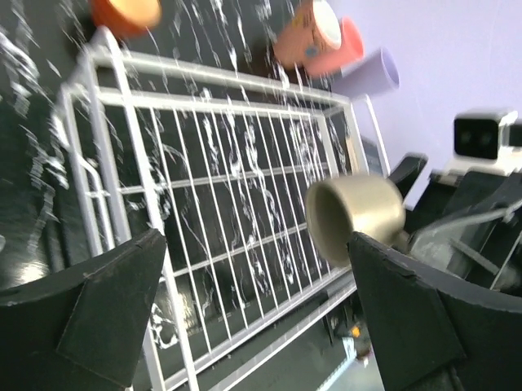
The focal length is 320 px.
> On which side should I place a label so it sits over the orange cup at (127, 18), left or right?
left
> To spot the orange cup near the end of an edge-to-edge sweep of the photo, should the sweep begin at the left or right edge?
right
